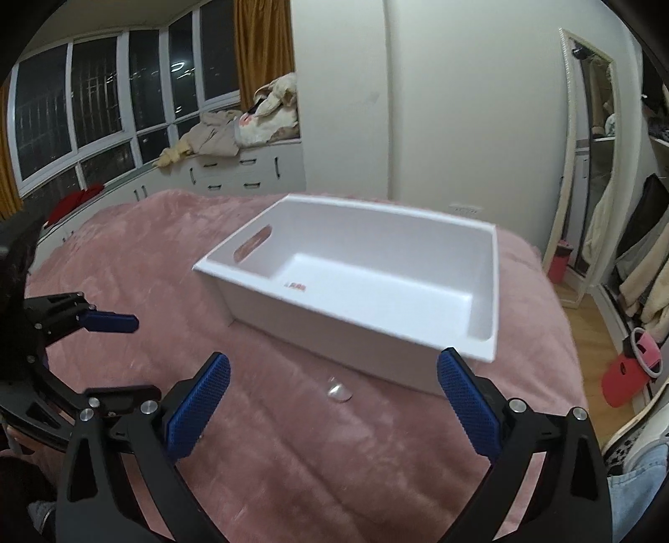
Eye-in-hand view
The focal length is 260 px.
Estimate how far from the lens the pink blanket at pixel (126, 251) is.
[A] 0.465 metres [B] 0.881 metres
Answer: A
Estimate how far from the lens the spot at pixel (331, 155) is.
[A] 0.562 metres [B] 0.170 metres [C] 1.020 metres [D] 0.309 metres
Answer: C
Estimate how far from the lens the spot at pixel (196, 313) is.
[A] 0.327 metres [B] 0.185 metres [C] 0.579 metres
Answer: A
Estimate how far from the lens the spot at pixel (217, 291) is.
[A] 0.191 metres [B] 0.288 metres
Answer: B
